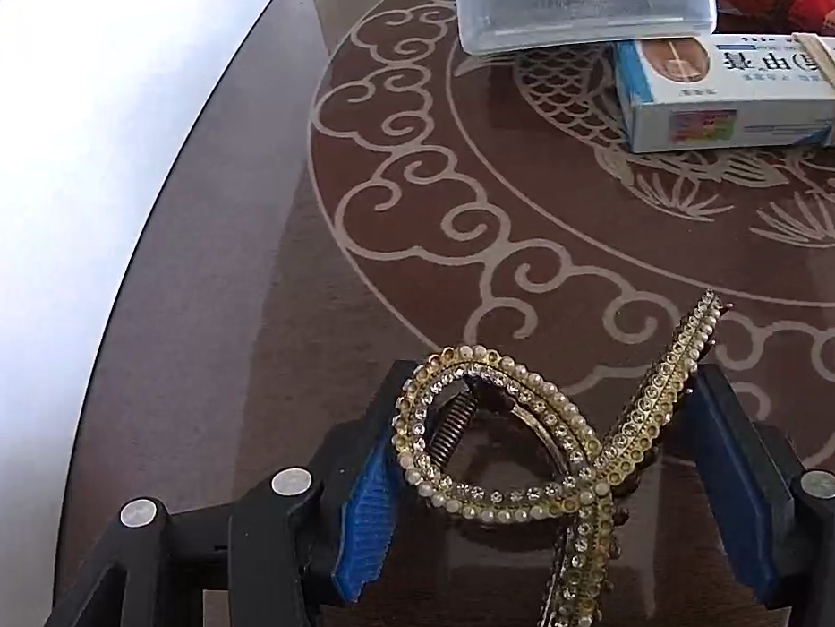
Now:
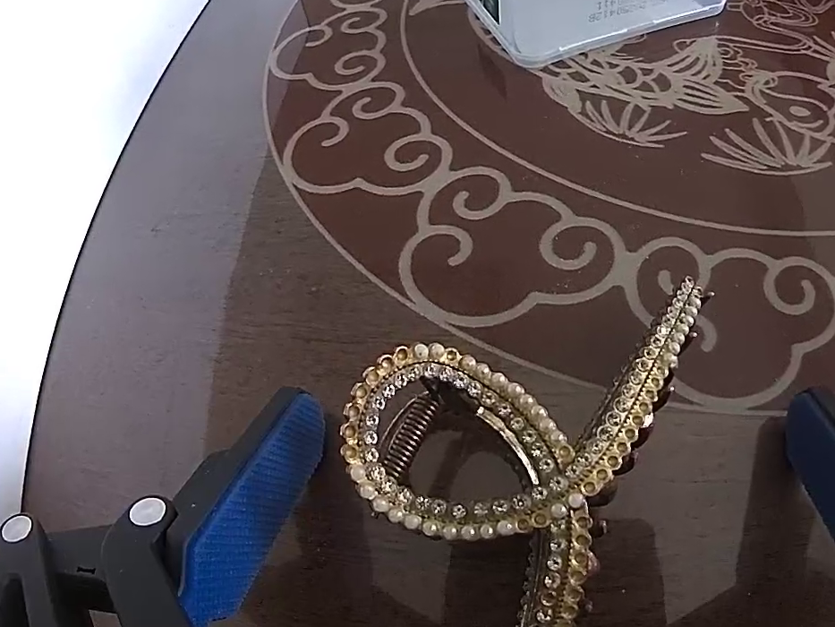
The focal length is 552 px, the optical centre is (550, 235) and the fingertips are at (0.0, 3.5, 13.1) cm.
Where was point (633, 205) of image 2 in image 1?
[689, 280]
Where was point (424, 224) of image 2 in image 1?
[487, 296]
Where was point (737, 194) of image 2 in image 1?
[784, 267]
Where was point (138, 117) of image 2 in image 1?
[169, 170]
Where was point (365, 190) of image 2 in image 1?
[424, 259]
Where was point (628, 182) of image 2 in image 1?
[684, 256]
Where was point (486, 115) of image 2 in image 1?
[541, 186]
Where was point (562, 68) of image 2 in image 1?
[612, 138]
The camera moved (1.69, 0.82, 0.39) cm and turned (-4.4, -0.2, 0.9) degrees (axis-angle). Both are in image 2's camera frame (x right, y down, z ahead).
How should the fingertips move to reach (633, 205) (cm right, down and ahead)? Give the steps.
Match in image 1: (689, 280)
Lens distortion: small
Corrected for the turn = (689, 280) rotated by (4.4, 0.2, -0.9) degrees = (691, 235)
Disparity in x = 691 - 633 = 58 px
Pixels from centre = 691 - 550 = 141 px
Depth = (focal length * move right - pixels from centre * move ahead) / disparity = (552 * 1.69 - 141 * 0.39) / 58 = (932.88 - 54.99) / 58 = 877.89 / 58 = 15.1 cm
Right of the camera = (x - centre x) * depth / focal length = (633 - 550) * 15.1 / 552 = 2.3 cm
Down from the camera = (y - centre y) * depth / focal length = (205 - 235) * 15.1 / 552 = -0.8 cm
From the fingertips = (right, down, depth) - fingertips = (2.3, -0.8, 15.1) - (0.0, 3.5, 13.1) = (2.3, -4.3, 2.0) cm
Is that point where the fingertips would close? no
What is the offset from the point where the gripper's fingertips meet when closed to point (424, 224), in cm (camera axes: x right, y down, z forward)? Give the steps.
Match in image 1: (487, 296)
Lens distortion: small
Corrected for the turn = (487, 296) rotated by (4.4, 0.2, -0.9) degrees = (490, 254)
Disparity in x = 490 - 424 = 66 px
Pixels from centre = 490 - 550 = -60 px
Depth = (focal length * move right - pixels from centre * move ahead) / disparity = (552 * 1.69 - (-60) * 0.39) / 66 = (932.88 - (-23.4)) / 66 = 956.28 / 66 = 14.5 cm
Right of the camera = (x - centre x) * depth / focal length = (424 - 550) * 14.5 / 552 = -3.3 cm
Down from the camera = (y - centre y) * depth / focal length = (224 - 235) * 14.5 / 552 = -0.3 cm
From the fingertips = (right, down, depth) - fingertips = (-3.3, -0.3, 14.5) - (0.0, 3.5, 13.1) = (-3.3, -3.8, 1.4) cm
Is that point where the fingertips would close? no
